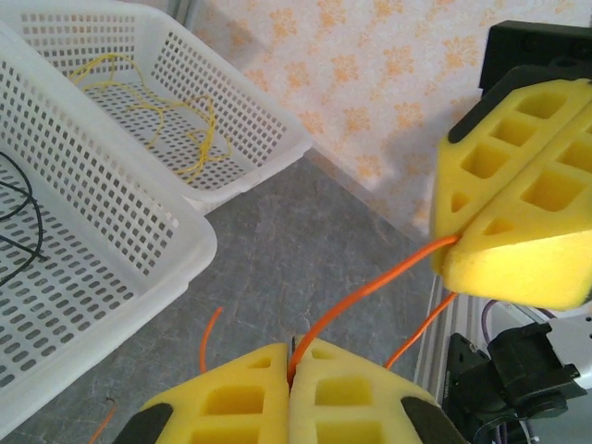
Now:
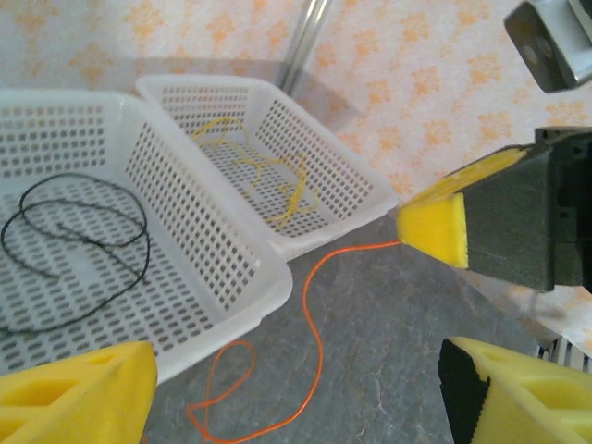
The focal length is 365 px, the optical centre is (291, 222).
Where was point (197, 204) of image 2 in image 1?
[93, 162]
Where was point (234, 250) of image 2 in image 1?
[146, 210]
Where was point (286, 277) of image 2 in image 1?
[209, 234]
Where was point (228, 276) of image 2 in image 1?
[142, 239]
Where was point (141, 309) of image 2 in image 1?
[42, 290]
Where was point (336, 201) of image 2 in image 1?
[249, 145]
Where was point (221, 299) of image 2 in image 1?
[138, 264]
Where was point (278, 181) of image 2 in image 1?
[185, 127]
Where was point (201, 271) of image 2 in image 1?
[110, 237]
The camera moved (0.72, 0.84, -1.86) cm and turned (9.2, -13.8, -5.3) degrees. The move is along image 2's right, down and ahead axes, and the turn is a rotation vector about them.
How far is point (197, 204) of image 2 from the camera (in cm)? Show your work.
Match in image 1: (93, 162)
Lens distortion: small
With the camera's turn undone = (93, 162) rotated by (-9.2, 13.8, 5.3) degrees = (200, 212)
Shift in y = 212 − 204 = 8 px, too small to triangulate
Depth by eye ≈ 41.2 cm
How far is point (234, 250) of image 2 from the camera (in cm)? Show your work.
Match in image 1: (146, 210)
Lens distortion: small
With the camera's turn undone = (146, 210) rotated by (-9.2, 13.8, 5.3) degrees = (239, 259)
Shift in y = 259 − 250 = 9 px, too small to triangulate
Depth by eye ≈ 38.4 cm
